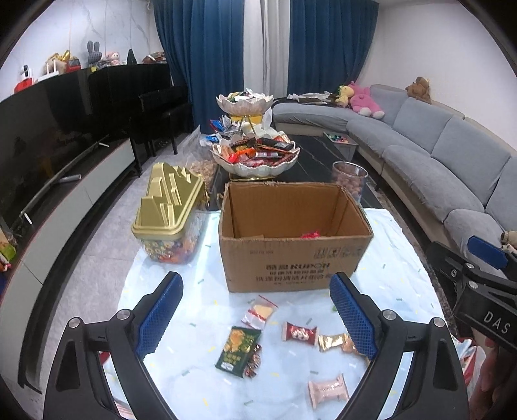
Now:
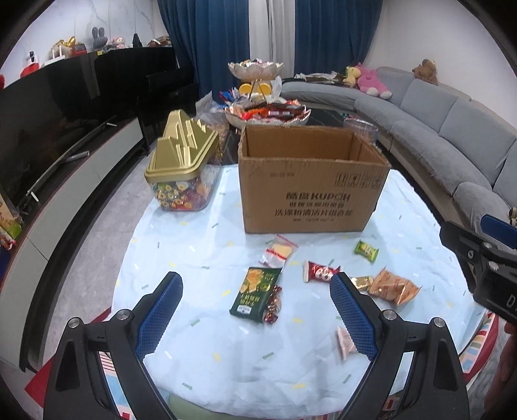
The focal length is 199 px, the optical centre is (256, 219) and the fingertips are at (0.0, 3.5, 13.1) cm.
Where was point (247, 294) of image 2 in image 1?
[230, 353]
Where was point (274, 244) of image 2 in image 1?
[256, 305]
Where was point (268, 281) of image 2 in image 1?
[248, 343]
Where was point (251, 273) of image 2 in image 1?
[234, 333]
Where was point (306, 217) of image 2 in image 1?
[287, 281]
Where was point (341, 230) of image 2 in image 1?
[322, 287]
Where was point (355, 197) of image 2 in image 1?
[335, 264]
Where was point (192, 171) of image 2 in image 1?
[176, 232]
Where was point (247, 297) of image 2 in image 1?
[230, 356]
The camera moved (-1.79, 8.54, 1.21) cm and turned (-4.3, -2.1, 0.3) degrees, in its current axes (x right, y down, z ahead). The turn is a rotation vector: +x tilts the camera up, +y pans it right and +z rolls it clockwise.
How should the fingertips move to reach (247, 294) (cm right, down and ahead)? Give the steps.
Same point in image 1: (230, 353)
Lens distortion: too large to triangulate
Estimated depth: about 26.3 cm
Right of the camera: about -1.2 cm
Down from the camera: about 10.4 cm
Offset = (right, down, depth) - fingertips = (-1.2, 10.4, 26.3) - (0.0, 3.5, 13.1) = (-1.2, 6.9, 13.2) cm
Between the fingers? no
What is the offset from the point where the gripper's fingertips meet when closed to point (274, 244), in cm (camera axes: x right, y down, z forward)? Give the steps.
Same point in image 1: (256, 305)
Lens distortion: too large to triangulate
Estimated depth: about 32.8 cm
Right of the camera = (x - centre x) * depth / focal length = (274 - 256) * 32.8 / 199 = 3.0 cm
Down from the camera = (y - centre y) * depth / focal length = (244 - 219) * 32.8 / 199 = 4.1 cm
Offset = (right, down, depth) - fingertips = (3.0, 4.1, 32.8) - (0.0, 3.5, 13.1) = (3.0, 0.6, 19.7) cm
Between the fingers? no
